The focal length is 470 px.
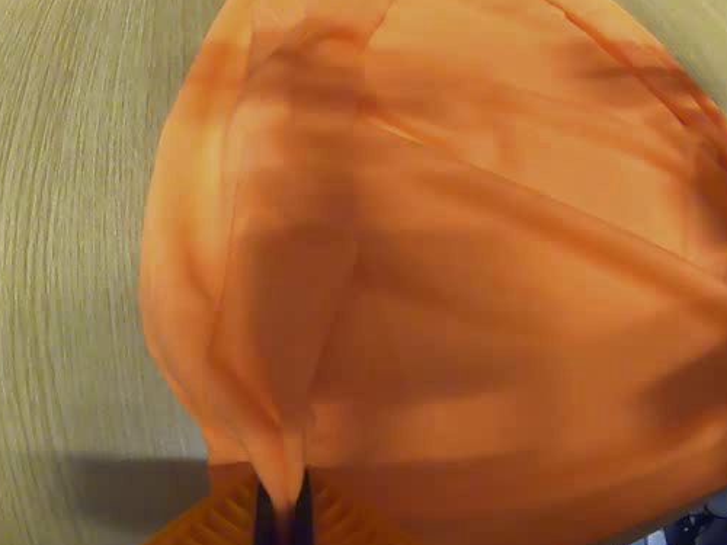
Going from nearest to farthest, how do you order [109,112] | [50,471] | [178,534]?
[178,534], [50,471], [109,112]

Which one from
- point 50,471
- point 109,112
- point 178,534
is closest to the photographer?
point 178,534

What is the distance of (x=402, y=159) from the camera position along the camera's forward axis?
0.629 feet

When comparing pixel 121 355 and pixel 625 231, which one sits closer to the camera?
pixel 121 355

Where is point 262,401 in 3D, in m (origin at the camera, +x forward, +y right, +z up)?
(0.149, -0.033, -0.050)

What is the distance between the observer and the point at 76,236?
0.167m

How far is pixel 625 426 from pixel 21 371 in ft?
0.874

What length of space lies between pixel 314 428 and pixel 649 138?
257 millimetres

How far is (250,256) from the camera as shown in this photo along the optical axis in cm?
16.3

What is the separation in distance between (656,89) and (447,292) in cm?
23.9

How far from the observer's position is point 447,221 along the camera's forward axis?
187mm

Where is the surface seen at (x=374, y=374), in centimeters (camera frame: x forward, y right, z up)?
(16.5, 0.5, -4.2)

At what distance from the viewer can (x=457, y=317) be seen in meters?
0.178

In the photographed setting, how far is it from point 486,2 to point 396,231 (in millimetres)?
198

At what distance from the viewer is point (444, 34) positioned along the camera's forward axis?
22.4cm

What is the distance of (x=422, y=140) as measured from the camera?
0.650ft

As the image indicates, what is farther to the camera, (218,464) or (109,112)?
(109,112)

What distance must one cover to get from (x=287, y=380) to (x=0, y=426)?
12.6cm

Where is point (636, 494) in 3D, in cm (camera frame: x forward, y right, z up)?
(17.1, 13.7, -11.6)

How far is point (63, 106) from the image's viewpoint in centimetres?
18.2

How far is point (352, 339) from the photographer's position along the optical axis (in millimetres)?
168

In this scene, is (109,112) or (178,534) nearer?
(178,534)

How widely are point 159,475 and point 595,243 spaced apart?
0.219 m
